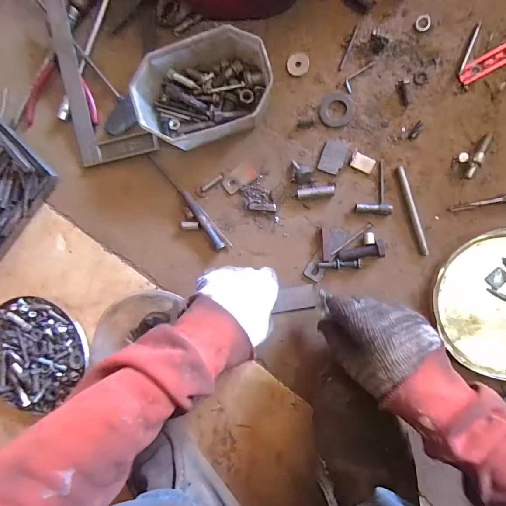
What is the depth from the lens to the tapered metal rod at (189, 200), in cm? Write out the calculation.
Edge pixels: (149, 154), (225, 249)
Real size parallel to the image plane: about 17.5 cm
Size in the image = sqrt((225 - 149)^2 + (249 - 154)^2) = 122 px
Focal length: about 320 px
Depth = focal length * real size / size in the image = 320 * 17.5 / 122 = 45.9 cm
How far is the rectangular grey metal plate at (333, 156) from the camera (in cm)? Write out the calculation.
Edge pixels: (340, 139), (328, 174)
Real size parallel to the image plane: about 5.2 cm
Size in the image = sqrt((340 - 328)^2 + (174 - 139)^2) = 37 px
Depth = focal length * real size / size in the image = 320 * 5.2 / 37 = 45.0 cm
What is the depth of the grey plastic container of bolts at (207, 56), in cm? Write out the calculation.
Edge pixels: (135, 112), (271, 64)
Real size parallel to the image plane: about 19.8 cm
Size in the image = sqrt((271 - 135)^2 + (112 - 64)^2) = 144 px
Depth = focal length * real size / size in the image = 320 * 19.8 / 144 = 44.0 cm
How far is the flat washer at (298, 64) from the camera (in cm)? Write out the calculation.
Edge pixels: (297, 52), (297, 77)
Real size parallel to the image plane: about 3.5 cm
Size in the image = 77 - 52 = 25 px
Depth = focal length * real size / size in the image = 320 * 3.5 / 25 = 44.8 cm
